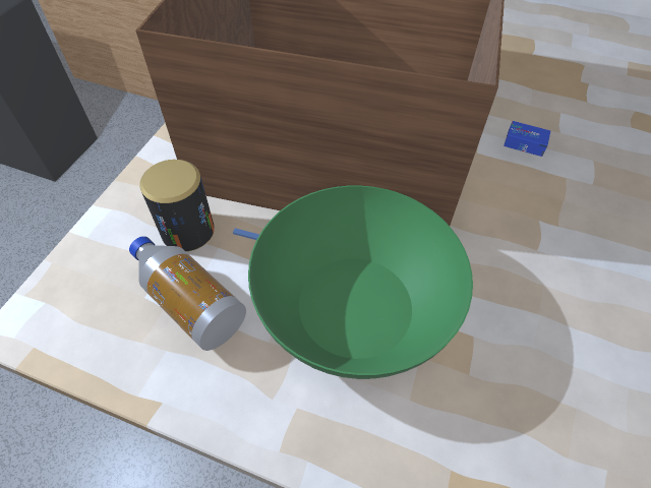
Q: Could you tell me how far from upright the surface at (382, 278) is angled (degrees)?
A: 90 degrees
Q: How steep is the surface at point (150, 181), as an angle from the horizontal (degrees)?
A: 0 degrees
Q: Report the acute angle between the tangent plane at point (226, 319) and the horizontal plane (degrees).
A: 90 degrees
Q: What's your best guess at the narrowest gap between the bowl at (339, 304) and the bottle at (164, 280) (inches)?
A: 0.9 inches
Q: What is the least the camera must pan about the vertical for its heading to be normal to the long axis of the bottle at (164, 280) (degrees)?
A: 43 degrees
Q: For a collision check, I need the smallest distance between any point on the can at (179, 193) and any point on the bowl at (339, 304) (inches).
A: 3.8 inches
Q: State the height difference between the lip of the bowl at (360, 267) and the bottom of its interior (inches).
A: 3.4 inches
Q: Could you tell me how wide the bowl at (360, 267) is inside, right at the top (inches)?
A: 9.8 inches
